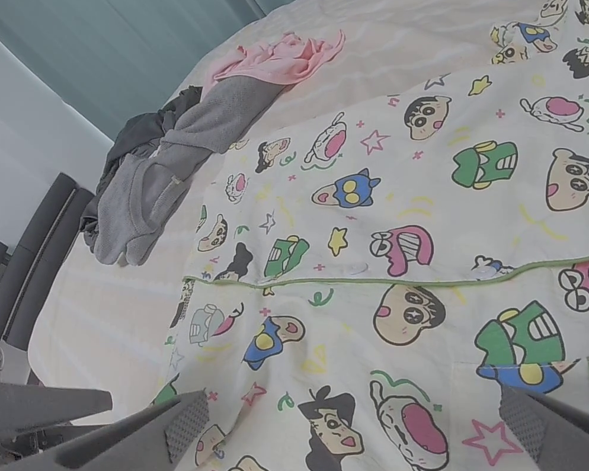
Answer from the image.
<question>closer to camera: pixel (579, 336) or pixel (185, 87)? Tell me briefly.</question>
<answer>pixel (579, 336)</answer>
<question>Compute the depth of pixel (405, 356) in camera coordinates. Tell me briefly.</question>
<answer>About 6.1 inches from the camera.</answer>
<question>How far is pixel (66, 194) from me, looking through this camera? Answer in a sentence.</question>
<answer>I'd say 79.1 inches.</answer>
